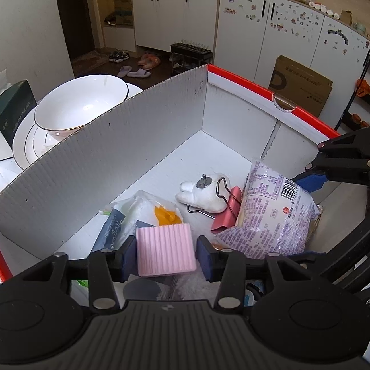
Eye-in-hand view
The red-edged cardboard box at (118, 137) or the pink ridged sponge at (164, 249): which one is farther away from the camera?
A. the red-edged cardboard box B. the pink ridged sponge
A. the red-edged cardboard box
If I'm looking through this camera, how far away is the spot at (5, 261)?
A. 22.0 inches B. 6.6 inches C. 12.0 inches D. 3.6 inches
D. 3.6 inches
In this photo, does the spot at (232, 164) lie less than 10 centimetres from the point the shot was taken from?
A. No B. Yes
A. No
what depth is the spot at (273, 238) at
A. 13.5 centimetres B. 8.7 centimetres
A. 13.5 centimetres
